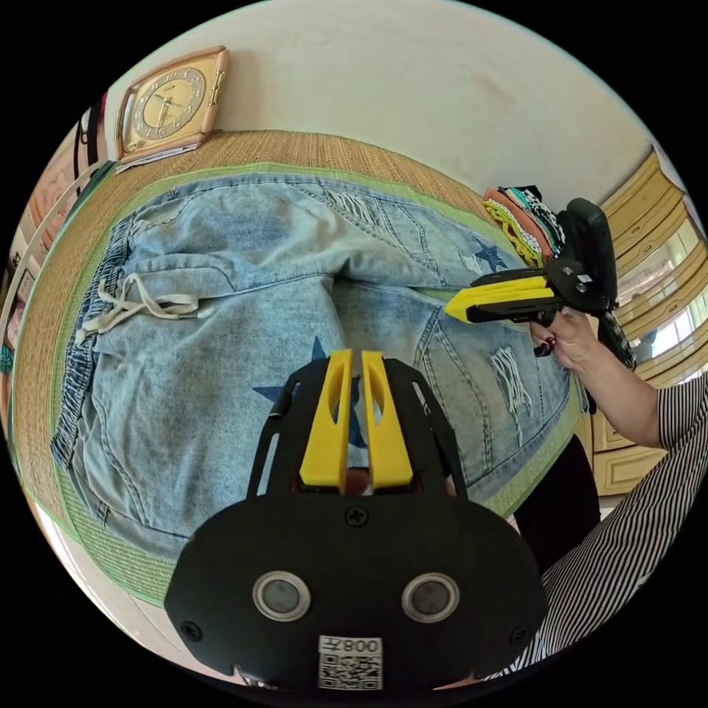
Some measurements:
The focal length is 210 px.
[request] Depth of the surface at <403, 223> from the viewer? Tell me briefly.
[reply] Approximately 331 mm.
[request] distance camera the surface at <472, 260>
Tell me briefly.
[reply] Close to 376 mm.
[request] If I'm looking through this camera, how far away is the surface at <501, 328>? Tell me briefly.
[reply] Close to 323 mm.
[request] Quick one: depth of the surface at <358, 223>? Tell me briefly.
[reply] Somewhere near 283 mm.
